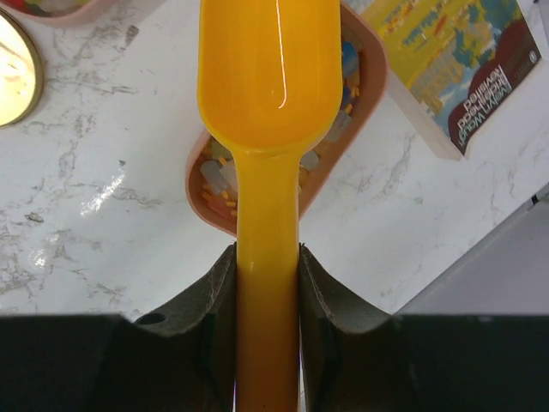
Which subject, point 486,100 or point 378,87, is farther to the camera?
point 486,100

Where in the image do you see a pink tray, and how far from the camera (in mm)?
[373,73], 268 mm

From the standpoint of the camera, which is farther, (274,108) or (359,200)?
(359,200)

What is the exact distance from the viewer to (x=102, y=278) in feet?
0.98

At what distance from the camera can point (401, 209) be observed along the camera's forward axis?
0.36m

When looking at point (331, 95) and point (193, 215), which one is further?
point (193, 215)

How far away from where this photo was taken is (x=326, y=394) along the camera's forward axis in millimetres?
69

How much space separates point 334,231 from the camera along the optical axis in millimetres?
351

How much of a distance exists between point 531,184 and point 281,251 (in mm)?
429

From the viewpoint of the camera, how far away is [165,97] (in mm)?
262

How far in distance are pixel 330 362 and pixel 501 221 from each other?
1.498 ft

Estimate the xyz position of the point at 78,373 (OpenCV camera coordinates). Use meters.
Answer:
(-0.018, 0.015, 0.030)

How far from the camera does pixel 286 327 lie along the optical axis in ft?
0.38

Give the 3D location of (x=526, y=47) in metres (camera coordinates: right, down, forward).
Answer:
(0.237, -0.149, 0.311)

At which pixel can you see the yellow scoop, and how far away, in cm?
(266, 76), 12.7 cm

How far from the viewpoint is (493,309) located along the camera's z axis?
1.366 feet

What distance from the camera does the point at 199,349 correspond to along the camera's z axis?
0.06 m

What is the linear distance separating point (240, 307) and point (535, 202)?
0.50 m
